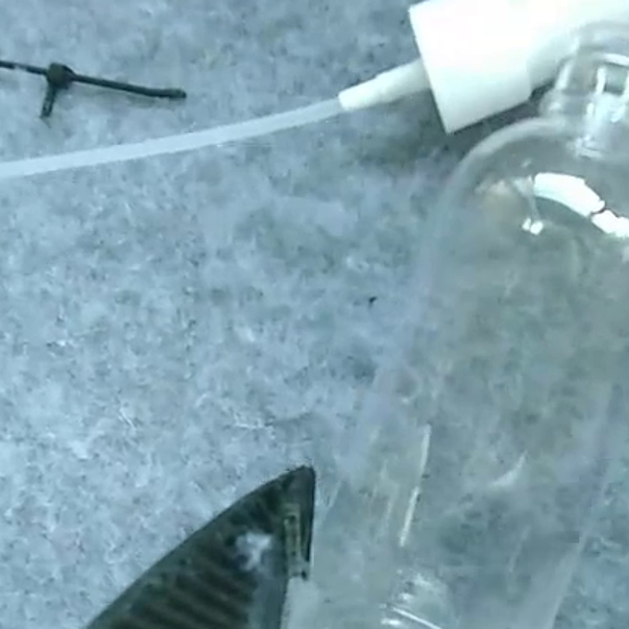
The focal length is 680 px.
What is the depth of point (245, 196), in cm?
14.9
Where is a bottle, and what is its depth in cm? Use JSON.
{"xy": [450, 534], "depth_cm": 13.3}
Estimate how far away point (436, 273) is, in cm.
13.5
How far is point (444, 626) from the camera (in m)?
0.135
